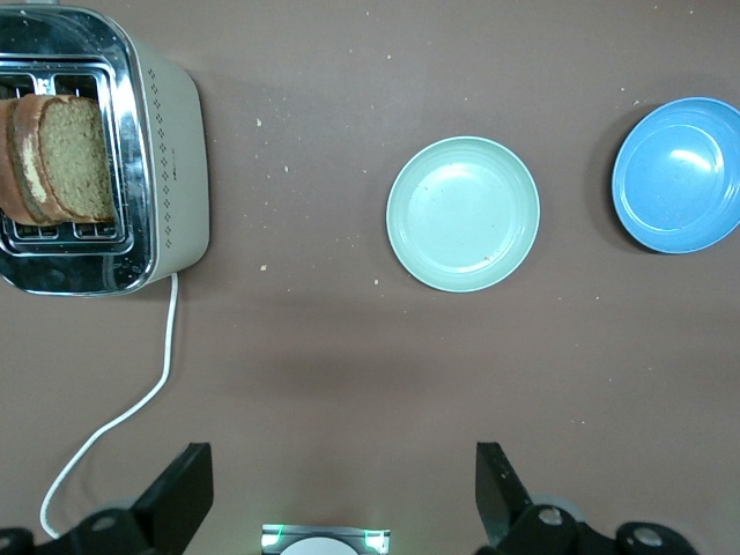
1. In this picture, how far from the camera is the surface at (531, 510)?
Roughly 4.2 inches
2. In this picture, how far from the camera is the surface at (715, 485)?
Roughly 27.5 inches
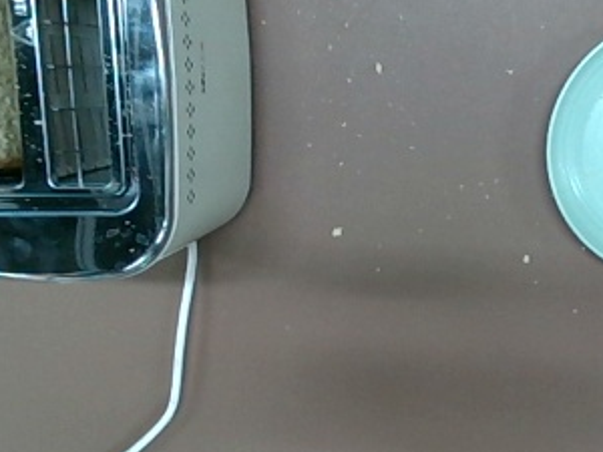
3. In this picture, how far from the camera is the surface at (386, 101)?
Roughly 23.6 inches
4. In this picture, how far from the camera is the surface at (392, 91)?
Roughly 23.5 inches
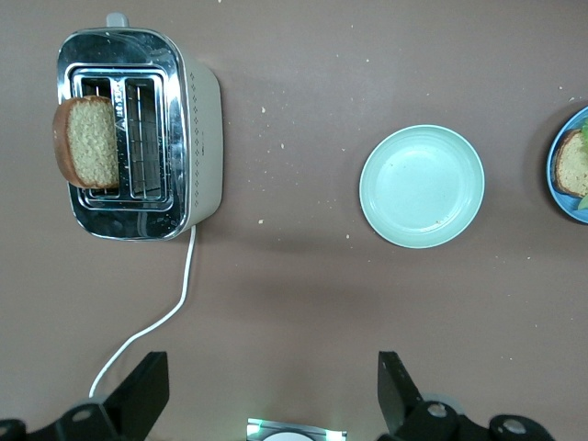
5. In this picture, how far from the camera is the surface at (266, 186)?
Roughly 23.8 inches
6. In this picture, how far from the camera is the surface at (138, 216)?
Roughly 17.1 inches
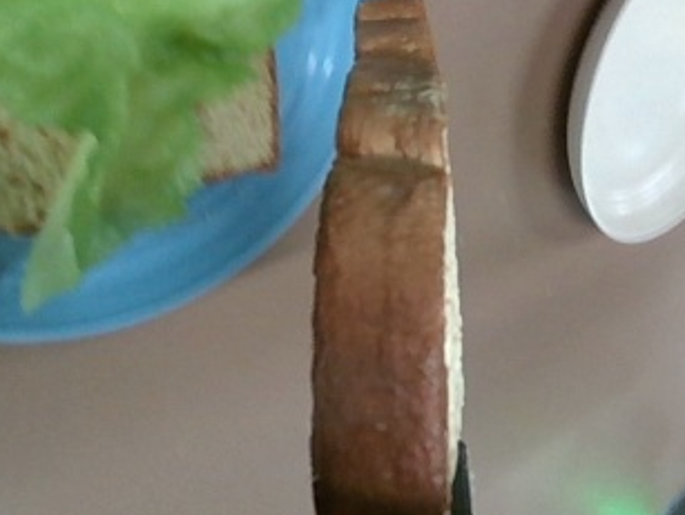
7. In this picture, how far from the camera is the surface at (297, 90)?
Roughly 13.0 inches
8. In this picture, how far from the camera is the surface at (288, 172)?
Roughly 13.4 inches
